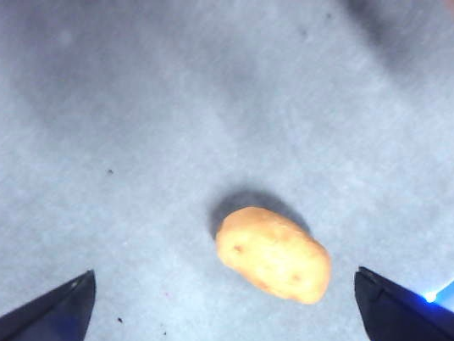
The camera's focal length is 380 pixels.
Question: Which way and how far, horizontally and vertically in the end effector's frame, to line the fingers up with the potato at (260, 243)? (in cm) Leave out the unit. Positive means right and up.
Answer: 2.4, -5.1

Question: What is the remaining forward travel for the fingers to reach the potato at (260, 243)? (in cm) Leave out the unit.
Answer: 13.2

